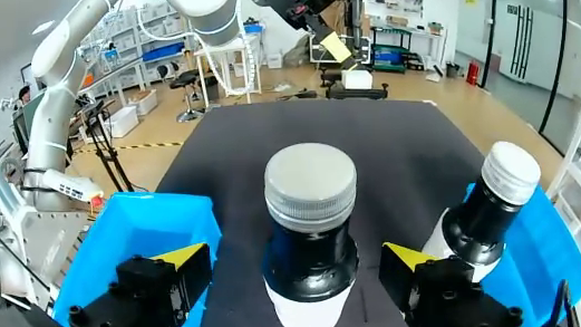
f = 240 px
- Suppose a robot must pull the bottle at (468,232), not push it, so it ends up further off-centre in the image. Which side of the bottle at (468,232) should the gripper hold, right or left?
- right
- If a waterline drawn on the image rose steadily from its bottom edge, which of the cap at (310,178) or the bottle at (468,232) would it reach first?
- the bottle
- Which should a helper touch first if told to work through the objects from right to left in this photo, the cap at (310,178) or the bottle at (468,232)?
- the bottle
